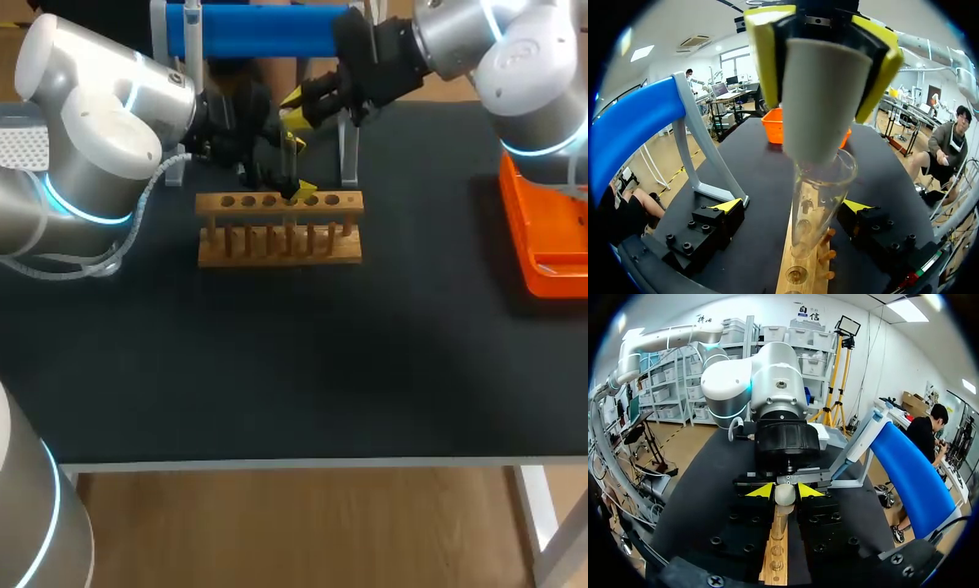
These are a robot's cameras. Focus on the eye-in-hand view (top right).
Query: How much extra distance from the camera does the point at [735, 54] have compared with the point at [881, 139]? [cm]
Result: 367.3 cm.
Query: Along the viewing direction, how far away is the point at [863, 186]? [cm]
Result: 28.3 cm.
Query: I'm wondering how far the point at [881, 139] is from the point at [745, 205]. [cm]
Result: 59.6 cm.
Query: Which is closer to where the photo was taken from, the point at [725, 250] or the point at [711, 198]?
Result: The point at [725, 250].
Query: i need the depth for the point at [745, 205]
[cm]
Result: 24.5 cm.
